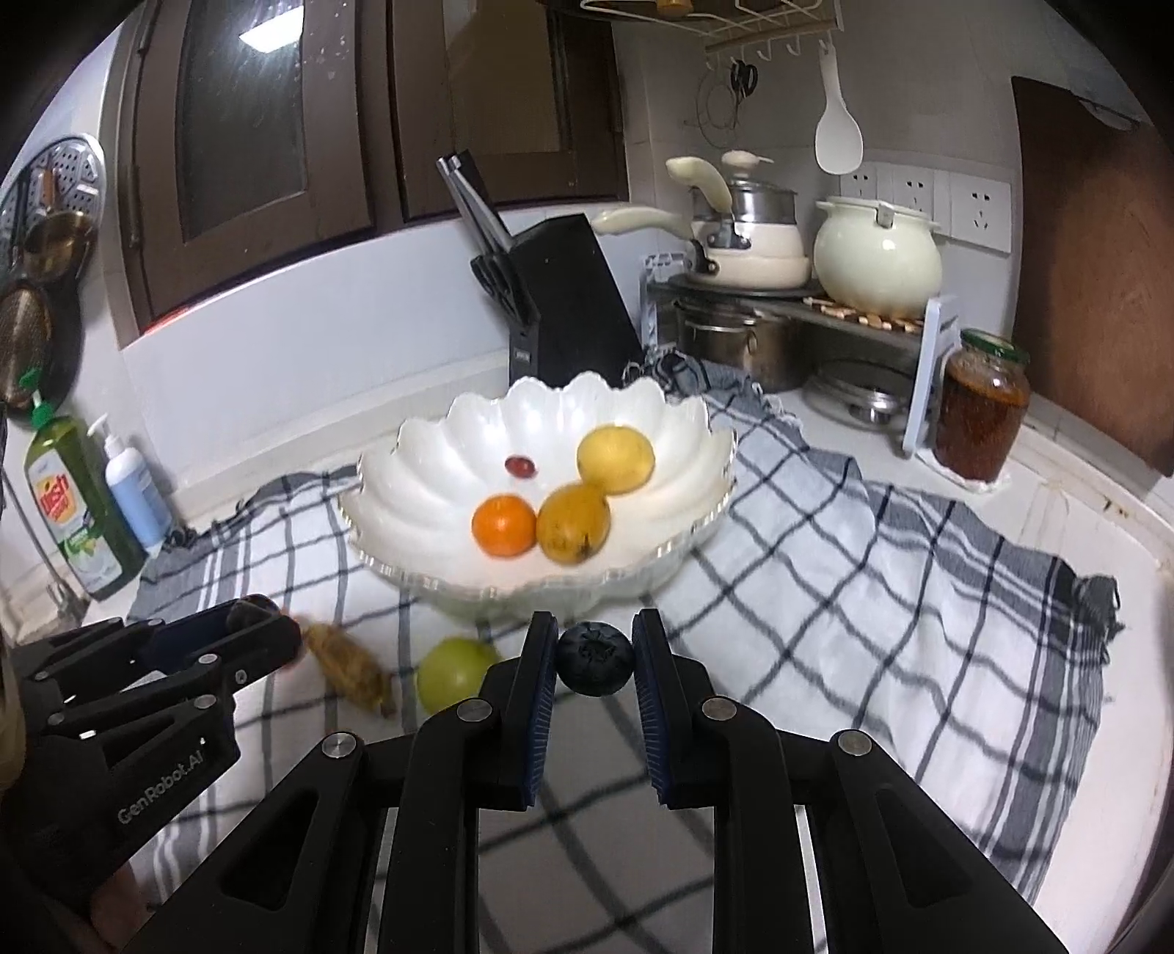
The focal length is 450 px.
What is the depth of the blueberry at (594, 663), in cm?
11.4
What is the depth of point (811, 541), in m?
0.311
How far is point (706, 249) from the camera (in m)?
0.485
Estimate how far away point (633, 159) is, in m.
0.571
